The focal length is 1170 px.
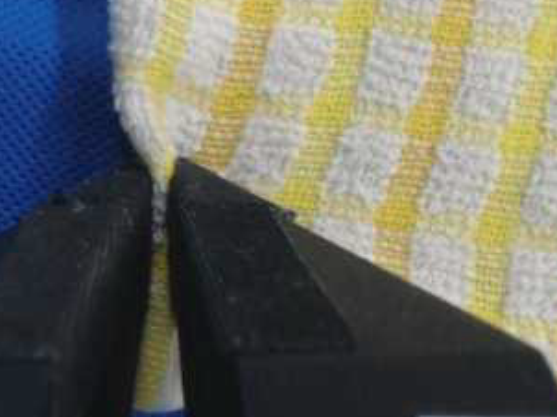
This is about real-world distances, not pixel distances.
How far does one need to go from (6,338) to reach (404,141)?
7.4 centimetres

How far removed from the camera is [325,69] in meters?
0.154

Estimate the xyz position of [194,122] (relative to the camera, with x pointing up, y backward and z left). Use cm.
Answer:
(1.1, -15.0, 1.1)

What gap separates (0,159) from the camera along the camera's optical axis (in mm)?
152

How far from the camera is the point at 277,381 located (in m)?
0.088

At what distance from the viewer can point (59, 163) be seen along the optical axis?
15.3cm

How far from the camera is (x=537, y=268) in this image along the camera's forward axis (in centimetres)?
16.0

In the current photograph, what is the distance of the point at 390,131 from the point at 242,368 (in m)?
0.072

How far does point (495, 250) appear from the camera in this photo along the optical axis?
159 millimetres

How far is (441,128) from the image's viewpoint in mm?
157

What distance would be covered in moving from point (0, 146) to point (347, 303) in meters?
0.064

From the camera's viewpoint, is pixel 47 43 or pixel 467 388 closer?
pixel 467 388

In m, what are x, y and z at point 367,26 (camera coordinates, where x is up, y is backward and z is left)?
(0.024, -0.156, -0.012)

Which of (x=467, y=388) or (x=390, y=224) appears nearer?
(x=467, y=388)

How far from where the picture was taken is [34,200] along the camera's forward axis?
6.02 inches

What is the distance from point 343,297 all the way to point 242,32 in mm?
54

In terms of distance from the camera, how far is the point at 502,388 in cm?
9.3

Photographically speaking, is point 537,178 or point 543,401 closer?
point 543,401

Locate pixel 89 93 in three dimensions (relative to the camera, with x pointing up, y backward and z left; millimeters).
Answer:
(15, -153, 25)
